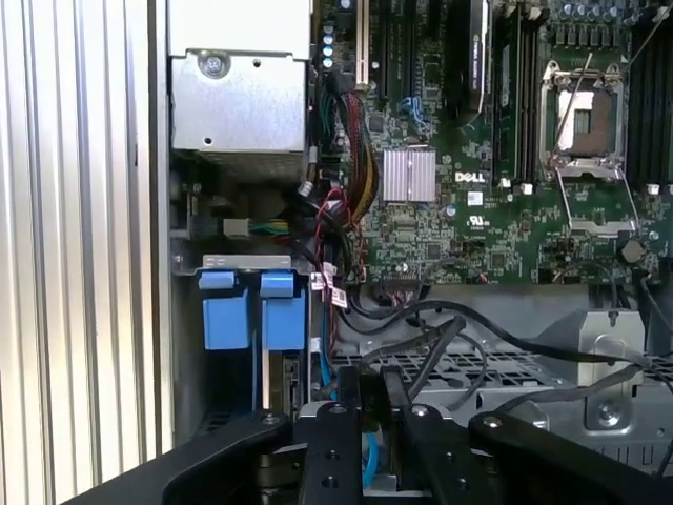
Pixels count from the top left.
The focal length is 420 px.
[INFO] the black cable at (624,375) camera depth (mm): 261
